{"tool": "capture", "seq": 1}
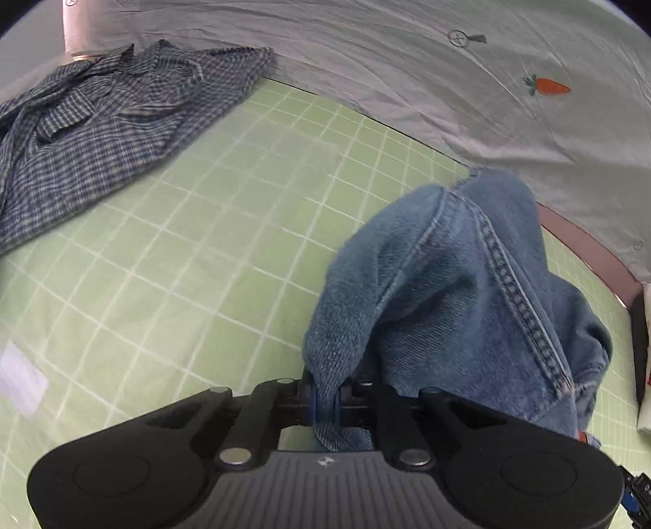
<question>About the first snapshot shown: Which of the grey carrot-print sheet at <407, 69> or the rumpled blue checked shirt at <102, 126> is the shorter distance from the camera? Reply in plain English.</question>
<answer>The rumpled blue checked shirt, by the look of it.</answer>
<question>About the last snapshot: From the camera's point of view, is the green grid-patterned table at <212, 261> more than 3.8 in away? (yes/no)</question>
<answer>yes</answer>
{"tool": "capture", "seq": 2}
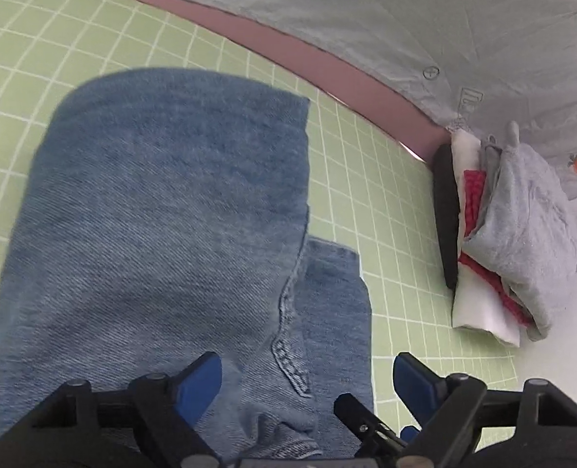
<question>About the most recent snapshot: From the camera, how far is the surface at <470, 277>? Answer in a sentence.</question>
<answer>The camera is 18.9 in from the surface at <470, 277>.</answer>
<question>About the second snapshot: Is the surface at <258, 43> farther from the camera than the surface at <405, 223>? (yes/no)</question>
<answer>no</answer>
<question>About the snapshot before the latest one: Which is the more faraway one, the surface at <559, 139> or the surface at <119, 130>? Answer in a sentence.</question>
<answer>The surface at <559, 139> is the farther one.</answer>
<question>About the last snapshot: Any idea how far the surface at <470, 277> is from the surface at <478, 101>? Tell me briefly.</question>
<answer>roughly 12.0 in</answer>
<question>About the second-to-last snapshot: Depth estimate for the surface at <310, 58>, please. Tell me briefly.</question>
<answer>Estimated at 13.8 in.</answer>
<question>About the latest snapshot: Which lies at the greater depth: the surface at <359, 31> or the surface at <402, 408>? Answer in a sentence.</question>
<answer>The surface at <359, 31> is deeper.</answer>
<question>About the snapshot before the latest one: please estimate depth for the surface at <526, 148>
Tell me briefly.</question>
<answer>Around 13.9 in.</answer>
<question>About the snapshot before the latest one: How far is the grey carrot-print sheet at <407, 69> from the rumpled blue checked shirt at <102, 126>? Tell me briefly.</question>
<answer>~15.6 in</answer>
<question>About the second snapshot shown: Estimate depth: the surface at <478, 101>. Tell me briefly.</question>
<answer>About 21.0 in.</answer>
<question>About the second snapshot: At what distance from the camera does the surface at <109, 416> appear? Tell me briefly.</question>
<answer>3.1 in or so.</answer>
